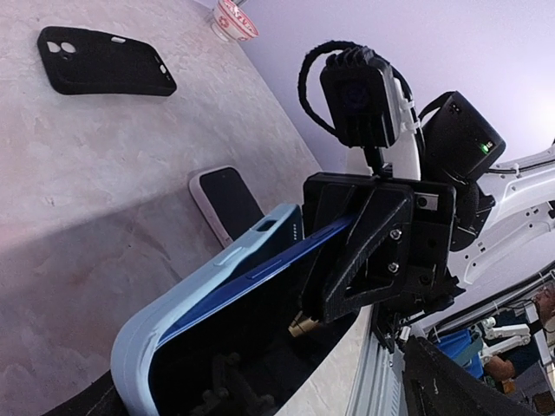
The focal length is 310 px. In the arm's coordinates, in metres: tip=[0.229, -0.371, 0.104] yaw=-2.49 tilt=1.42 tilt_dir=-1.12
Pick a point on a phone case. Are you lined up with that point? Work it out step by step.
Phone case: pixel (85, 61)
Where the gripper would land if lowered straight down: (264, 365)
Offset right in the picture ≈ -0.153 m
Offset up in the picture ≈ 0.201 m
Picture right, in the arm's axes = (cos(yaw), sin(yaw)) = (cos(-2.49), sin(-2.49)) = (-0.795, -0.606)
Picture up, in the arm's axes = (-sin(yaw), cos(yaw)) = (0.606, -0.795)
Move = offset right · picture right + offset up · picture up = -0.153 · (-0.795, -0.606) + 0.201 · (0.606, -0.795) = (0.243, -0.067) m
New position = tip + move = (0.229, -0.371) + (0.243, -0.067) = (0.472, -0.438) m
Length of the move = √(0.243² + (-0.067)²) = 0.252 m
Lined up (within 0.02 m)? 0.252 ≥ 0.02, so no
